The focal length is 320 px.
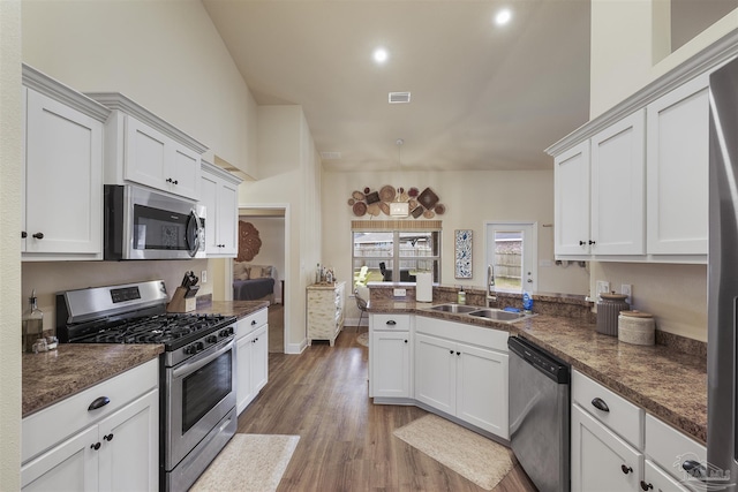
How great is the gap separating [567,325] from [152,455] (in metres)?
2.59

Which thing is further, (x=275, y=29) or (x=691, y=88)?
(x=275, y=29)

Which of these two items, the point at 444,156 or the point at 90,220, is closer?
the point at 90,220

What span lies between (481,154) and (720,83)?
5.62 metres

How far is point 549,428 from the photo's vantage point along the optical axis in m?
1.68

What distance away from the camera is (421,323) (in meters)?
2.82

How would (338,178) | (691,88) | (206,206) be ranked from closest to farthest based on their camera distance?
(691,88) < (206,206) < (338,178)

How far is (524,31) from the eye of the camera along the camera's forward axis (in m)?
3.04

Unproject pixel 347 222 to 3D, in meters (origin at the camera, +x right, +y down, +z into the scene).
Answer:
(-0.45, -0.48, 6.60)

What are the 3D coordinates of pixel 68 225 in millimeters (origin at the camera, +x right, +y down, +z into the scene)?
(-1378, -95, 1449)

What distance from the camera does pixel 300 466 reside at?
2105mm

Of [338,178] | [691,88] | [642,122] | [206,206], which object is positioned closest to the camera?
[691,88]

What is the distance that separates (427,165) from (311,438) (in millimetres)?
5320

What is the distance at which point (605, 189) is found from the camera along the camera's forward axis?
1.77m

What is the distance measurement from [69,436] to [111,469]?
0.31 metres

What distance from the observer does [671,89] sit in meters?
1.37

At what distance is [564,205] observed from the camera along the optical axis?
2.17 meters

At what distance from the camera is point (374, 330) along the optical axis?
2916 mm

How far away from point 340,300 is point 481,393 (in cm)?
357

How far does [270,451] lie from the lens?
7.44 ft

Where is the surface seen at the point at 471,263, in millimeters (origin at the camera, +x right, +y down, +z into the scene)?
(2104, 357, 6516)

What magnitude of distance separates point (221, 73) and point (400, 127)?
2.56 meters
